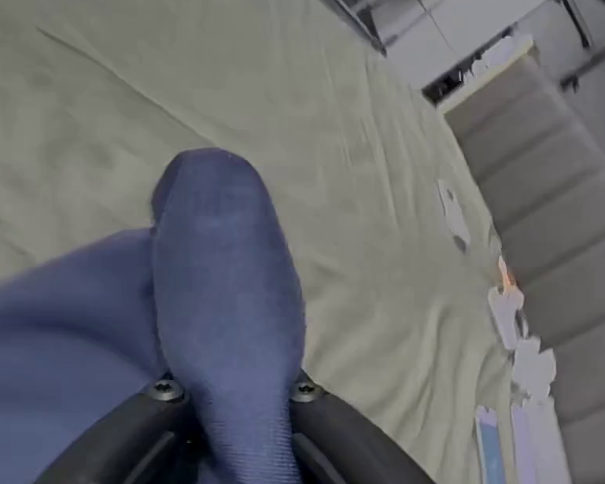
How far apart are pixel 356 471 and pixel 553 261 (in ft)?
3.193

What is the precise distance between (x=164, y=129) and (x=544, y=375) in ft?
2.570

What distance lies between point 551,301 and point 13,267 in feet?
3.120

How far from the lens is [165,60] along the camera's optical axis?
37.9 centimetres

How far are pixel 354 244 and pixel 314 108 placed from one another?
0.216 meters

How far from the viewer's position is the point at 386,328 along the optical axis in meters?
0.477

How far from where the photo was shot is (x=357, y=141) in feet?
2.203

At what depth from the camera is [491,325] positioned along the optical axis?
2.459ft

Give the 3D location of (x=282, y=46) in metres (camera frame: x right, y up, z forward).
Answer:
(-0.026, 0.292, 0.629)

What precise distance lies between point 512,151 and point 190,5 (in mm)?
895

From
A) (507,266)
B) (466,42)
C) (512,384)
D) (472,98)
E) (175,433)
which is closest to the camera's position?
(175,433)

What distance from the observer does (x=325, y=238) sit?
461 mm

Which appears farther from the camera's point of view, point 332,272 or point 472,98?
point 472,98

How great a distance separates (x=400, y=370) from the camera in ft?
1.518

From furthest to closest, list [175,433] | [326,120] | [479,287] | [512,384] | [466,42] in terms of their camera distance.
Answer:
[466,42]
[479,287]
[512,384]
[326,120]
[175,433]

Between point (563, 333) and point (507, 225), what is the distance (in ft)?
0.963

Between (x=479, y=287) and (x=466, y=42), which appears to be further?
(x=466, y=42)

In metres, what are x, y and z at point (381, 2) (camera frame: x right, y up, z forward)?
(0.850, 2.316, 3.968)

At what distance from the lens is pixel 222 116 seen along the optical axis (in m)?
0.411

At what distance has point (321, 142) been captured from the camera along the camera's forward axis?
0.567 meters

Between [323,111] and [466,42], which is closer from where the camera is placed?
[323,111]

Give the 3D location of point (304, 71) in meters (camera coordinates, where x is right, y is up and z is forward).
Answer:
(0.006, 0.258, 0.647)

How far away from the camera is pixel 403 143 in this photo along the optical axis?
2.873ft
